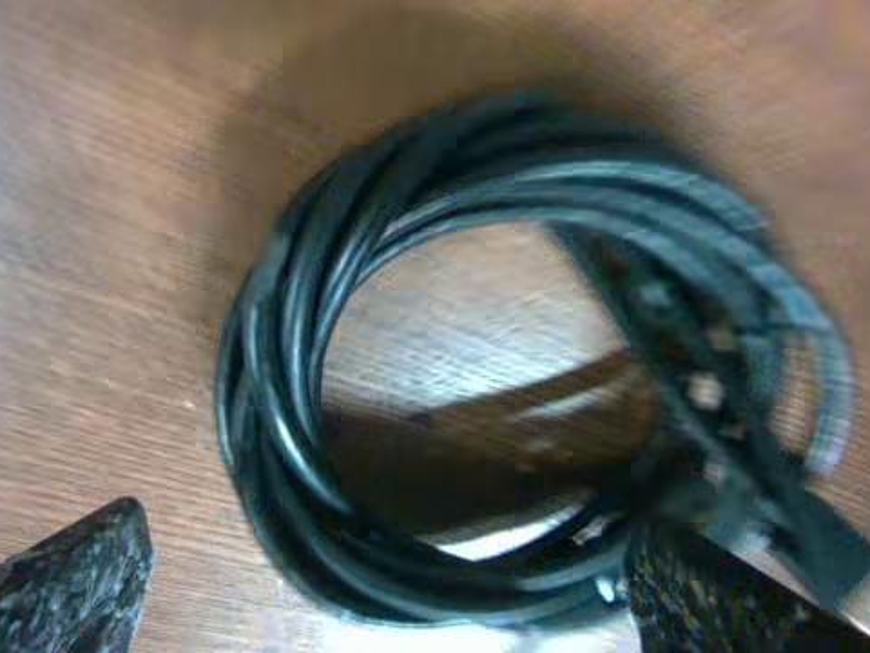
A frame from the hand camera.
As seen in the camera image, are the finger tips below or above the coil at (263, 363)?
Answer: below
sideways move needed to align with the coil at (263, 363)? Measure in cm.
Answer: 2.5 cm left
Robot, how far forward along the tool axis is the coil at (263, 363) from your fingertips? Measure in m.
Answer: 0.026 m
